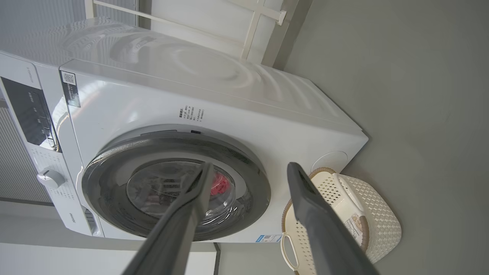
Before I do anything, I need to know how wide the round knob is. In cm, please.
Around 5.4cm
